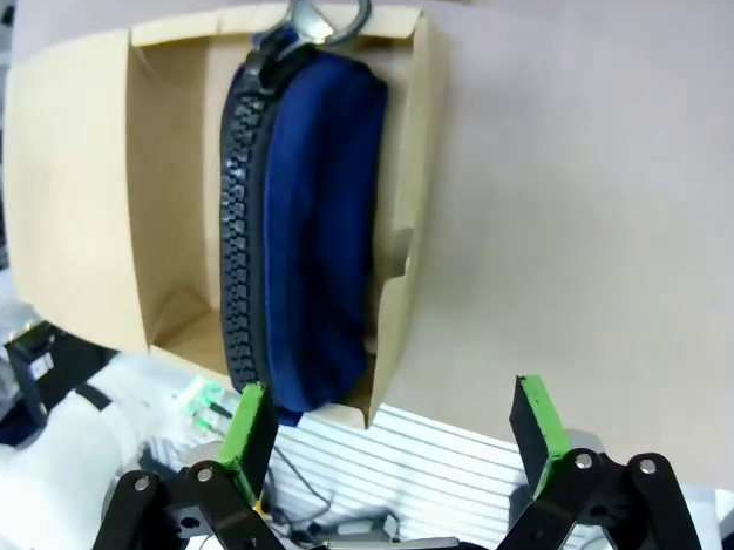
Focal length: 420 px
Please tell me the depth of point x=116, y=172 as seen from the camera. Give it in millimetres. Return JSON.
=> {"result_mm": 246}
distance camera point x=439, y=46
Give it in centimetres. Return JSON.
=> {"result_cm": 21.0}
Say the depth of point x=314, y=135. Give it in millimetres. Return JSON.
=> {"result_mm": 179}
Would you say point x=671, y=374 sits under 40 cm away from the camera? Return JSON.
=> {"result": true}
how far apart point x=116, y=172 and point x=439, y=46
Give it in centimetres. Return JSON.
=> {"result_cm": 21.7}
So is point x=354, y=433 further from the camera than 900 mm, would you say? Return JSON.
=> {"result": false}
